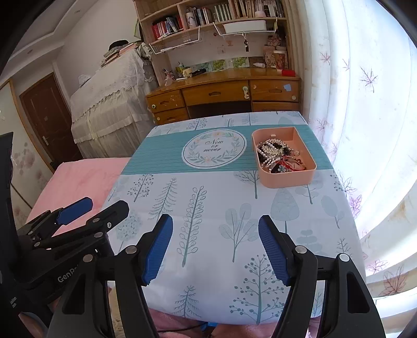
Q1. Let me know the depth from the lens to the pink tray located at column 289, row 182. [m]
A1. 0.321 meters

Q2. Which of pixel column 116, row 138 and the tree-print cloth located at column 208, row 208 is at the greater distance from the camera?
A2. pixel column 116, row 138

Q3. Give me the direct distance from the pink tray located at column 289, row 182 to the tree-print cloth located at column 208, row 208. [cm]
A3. 18.5 centimeters

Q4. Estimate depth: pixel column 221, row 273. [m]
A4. 0.238 meters

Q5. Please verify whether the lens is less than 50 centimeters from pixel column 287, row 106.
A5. nope

